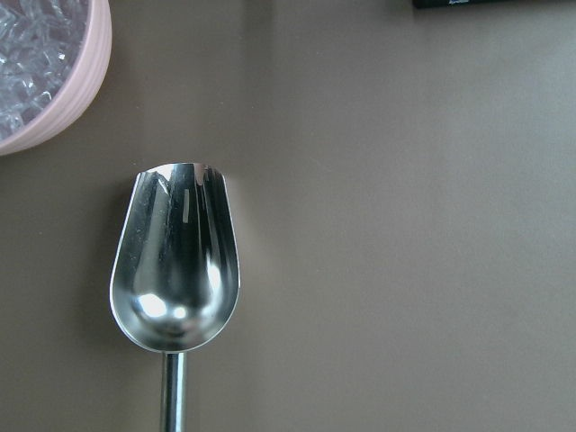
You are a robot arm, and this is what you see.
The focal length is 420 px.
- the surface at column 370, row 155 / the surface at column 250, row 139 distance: 0.100m
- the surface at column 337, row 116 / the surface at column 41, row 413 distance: 0.356m
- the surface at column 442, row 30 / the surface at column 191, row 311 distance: 0.307m
